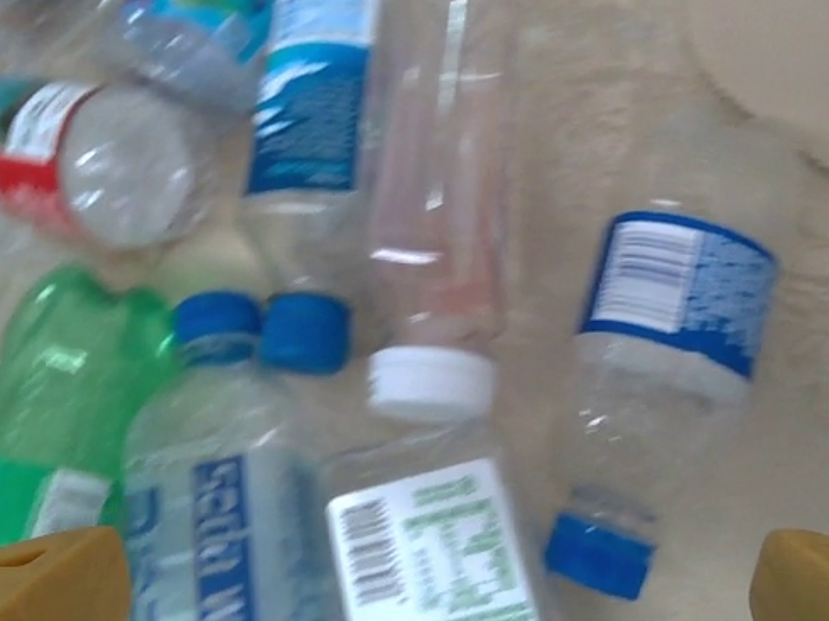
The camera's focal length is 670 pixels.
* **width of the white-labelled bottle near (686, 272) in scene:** 53 mm
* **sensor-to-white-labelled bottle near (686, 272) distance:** 198 mm
